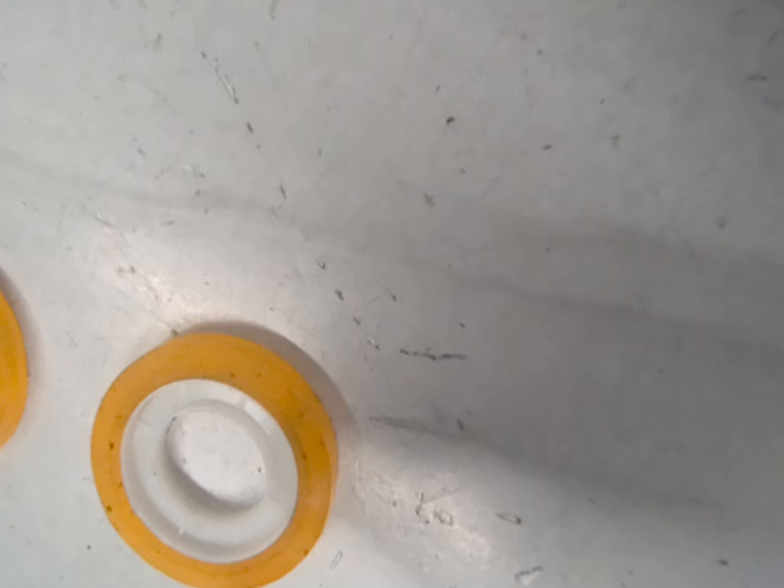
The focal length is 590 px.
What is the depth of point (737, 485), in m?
0.11
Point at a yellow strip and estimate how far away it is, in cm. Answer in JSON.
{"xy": [202, 357], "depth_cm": 12.1}
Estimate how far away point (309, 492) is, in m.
0.12
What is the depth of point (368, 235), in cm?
11.6
